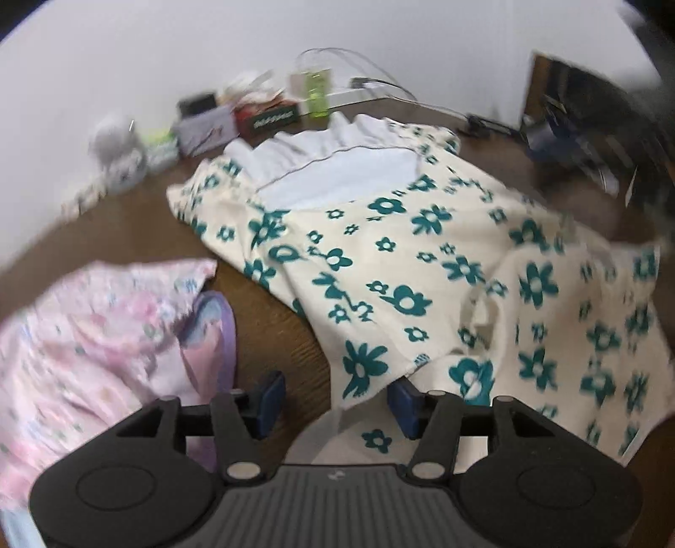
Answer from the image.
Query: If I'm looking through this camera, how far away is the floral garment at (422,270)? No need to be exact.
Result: 22 cm.
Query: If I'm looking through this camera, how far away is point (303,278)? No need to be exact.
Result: 20 cm.
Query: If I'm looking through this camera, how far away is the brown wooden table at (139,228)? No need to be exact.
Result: 32 cm.
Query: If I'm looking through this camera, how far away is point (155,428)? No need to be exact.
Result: 8 cm.
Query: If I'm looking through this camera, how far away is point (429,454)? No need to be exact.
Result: 7 cm.
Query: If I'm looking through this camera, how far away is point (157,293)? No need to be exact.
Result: 19 cm.
